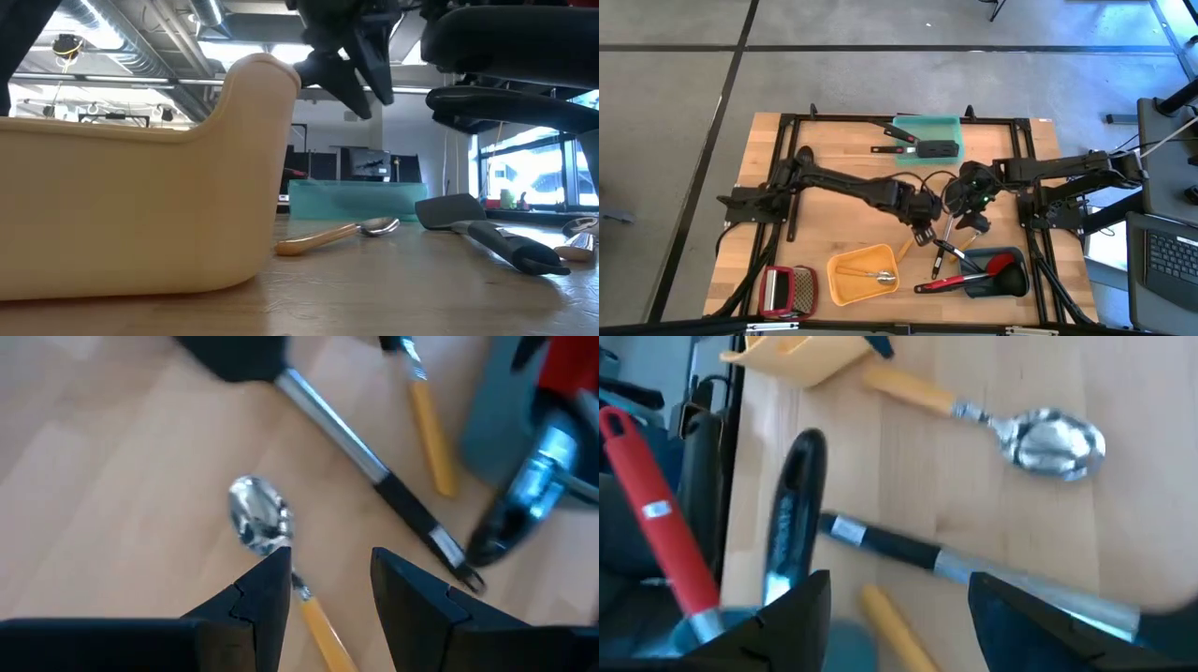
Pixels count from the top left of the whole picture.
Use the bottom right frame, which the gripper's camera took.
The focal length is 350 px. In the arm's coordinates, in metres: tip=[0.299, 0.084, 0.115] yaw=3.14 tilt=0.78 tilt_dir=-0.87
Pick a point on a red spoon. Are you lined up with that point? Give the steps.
Red spoon: at (658, 530)
Going straight down, the gripper lands at: (1001, 594)
Offset right in the image ≈ -0.166 m
Offset up in the image ≈ 0.037 m
Image right, in the arm's axes = (cos(yaw), sin(yaw)) = (cos(3.14), sin(3.14)) = (-1.000, 0.002)
Image up, in the arm's axes = (-sin(yaw), cos(yaw)) = (-0.002, -1.000)
Move = offset right × image right + offset up × image up = -0.166 × (-1.000, 0.002) + 0.037 × (-0.002, -1.000) = (0.166, -0.037) m
Target = tip + move = (0.299, 0.084) + (0.166, -0.037) = (0.465, 0.047) m
Distance to move = √(0.166² + (-0.037)²) = 0.170 m
Lined up (within 0.02 m)? 0.170 ≥ 0.02, so no
